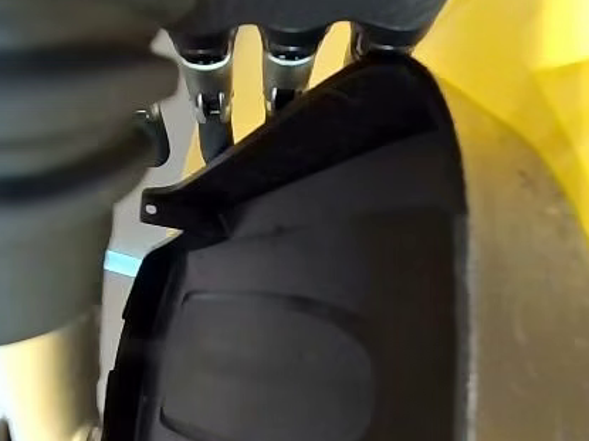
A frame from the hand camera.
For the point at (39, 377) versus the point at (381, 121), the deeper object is the point at (381, 121).
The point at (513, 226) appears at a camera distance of 7.2 centimeters.
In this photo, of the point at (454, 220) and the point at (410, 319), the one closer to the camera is the point at (454, 220).
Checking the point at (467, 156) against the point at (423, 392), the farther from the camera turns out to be the point at (423, 392).
